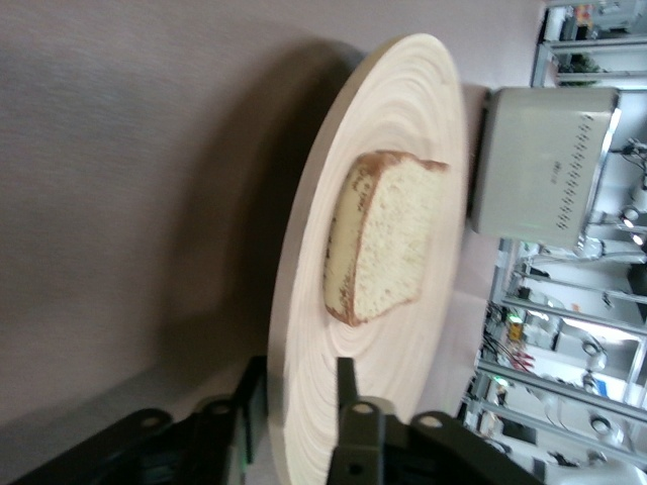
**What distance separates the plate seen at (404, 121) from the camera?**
10 inches

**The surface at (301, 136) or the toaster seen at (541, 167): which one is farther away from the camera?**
The toaster seen at (541, 167)

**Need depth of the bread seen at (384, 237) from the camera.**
10 inches

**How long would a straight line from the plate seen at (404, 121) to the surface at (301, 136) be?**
3 inches

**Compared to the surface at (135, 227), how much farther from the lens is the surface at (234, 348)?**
2 inches

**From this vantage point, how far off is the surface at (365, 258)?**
9 inches

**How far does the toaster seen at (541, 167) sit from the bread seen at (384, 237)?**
19 inches

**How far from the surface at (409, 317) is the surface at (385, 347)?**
2 inches

